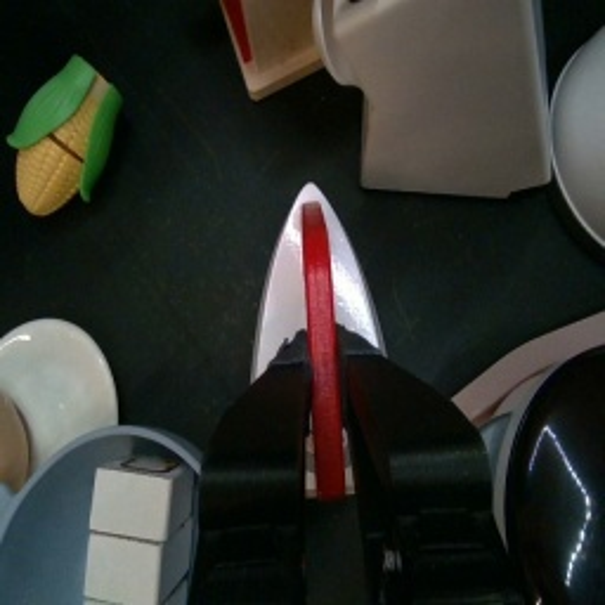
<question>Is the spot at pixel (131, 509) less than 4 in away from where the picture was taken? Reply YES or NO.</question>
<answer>NO</answer>
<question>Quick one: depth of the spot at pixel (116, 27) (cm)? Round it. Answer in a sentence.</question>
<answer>The estimated depth of the spot at pixel (116, 27) from the camera is 31 cm.</answer>
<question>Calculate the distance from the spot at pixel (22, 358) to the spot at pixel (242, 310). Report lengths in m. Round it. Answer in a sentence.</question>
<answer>Measured point to point, the spot at pixel (22, 358) and the spot at pixel (242, 310) are 0.17 m apart.</answer>
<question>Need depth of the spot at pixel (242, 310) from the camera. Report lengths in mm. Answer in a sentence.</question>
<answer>The z-distance from the camera to the spot at pixel (242, 310) is 260 mm.</answer>
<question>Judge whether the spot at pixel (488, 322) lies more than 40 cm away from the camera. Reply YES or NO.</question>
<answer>NO</answer>
